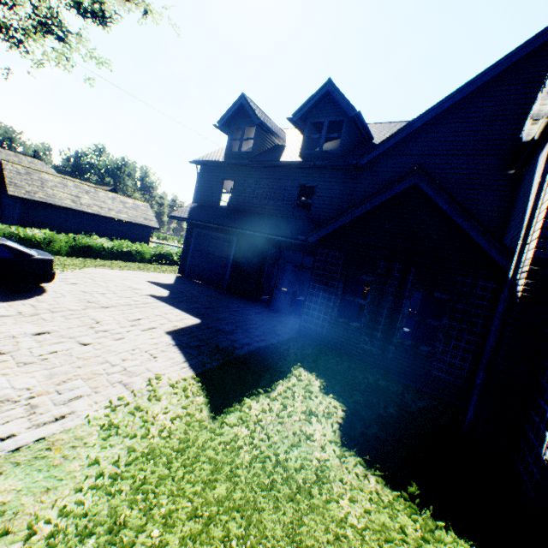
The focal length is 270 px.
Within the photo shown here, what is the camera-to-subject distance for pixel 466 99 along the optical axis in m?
9.44

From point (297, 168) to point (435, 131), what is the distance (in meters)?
5.60

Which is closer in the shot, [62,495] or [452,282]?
[62,495]

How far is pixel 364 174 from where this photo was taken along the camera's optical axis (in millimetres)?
11188

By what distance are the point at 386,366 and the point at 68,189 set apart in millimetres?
26601

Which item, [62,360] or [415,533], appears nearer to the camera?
[415,533]

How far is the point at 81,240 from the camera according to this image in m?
19.8

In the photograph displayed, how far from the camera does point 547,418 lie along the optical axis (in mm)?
3816

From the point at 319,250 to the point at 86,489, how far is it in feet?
25.9

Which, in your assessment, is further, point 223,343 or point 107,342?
point 223,343

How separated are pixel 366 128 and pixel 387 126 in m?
4.17

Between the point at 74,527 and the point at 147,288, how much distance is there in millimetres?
9240

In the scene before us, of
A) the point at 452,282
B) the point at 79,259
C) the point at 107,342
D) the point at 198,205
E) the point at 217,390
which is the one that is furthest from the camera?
the point at 79,259

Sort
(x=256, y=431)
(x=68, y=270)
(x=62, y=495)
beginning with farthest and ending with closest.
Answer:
(x=68, y=270)
(x=256, y=431)
(x=62, y=495)

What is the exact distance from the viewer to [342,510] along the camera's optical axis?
3586 mm

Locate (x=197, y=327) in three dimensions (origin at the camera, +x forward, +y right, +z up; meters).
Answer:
(8.18, -2.29, -1.60)

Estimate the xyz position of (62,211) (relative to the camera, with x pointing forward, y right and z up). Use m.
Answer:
(21.28, -16.39, 4.89)

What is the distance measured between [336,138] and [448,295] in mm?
11178

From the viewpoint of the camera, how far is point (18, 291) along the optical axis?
27.5 feet

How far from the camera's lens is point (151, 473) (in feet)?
11.9

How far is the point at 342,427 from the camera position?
494cm

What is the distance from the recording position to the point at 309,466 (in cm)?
421

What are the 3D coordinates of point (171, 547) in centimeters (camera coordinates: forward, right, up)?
(278, -104, -278)
